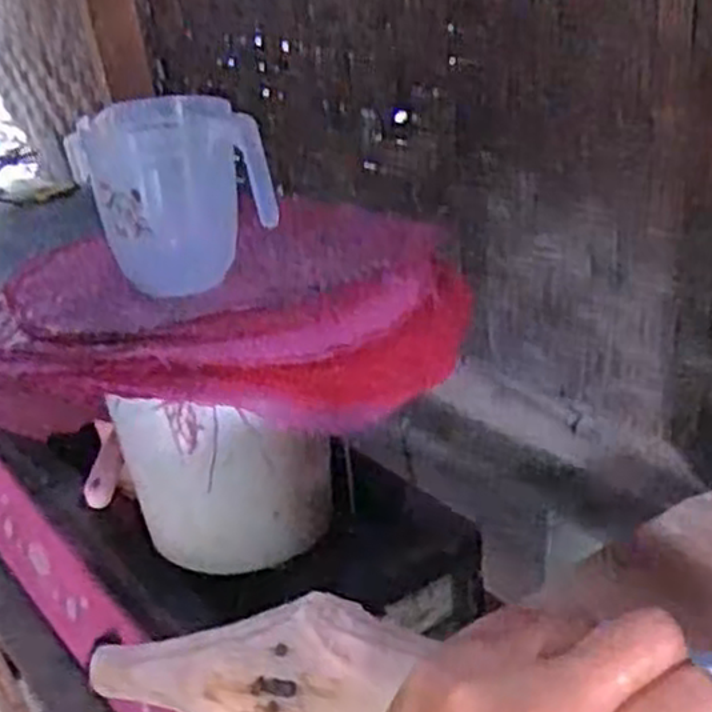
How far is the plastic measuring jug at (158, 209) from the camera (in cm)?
84.4
